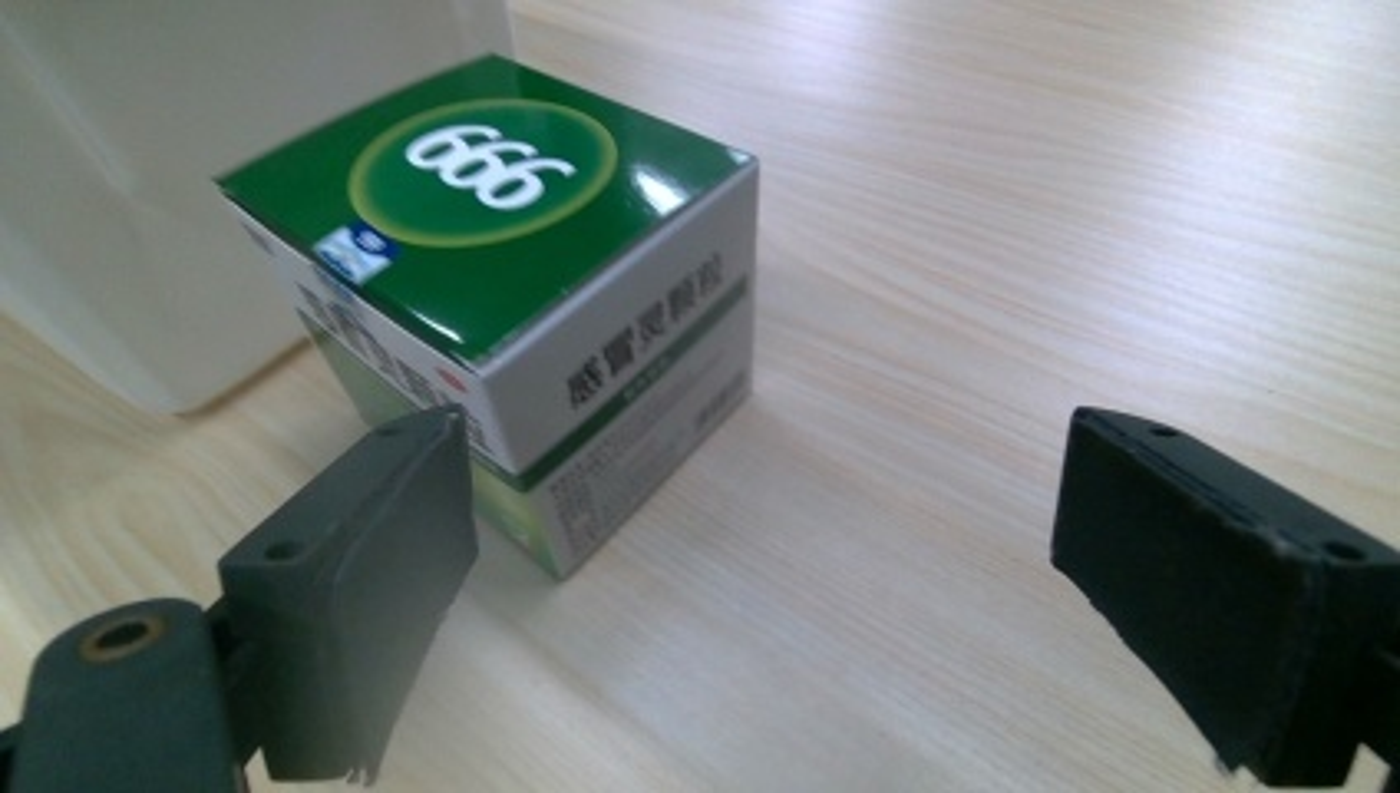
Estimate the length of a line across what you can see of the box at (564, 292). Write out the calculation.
Physical span: about 11.4 cm
Endpoints: (375, 103), (709, 437)
Span in pixels = sqrt((709 - 375)^2 + (437 - 103)^2) = 472 px
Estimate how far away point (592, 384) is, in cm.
13.9
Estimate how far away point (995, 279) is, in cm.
23.4
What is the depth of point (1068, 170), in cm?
27.2
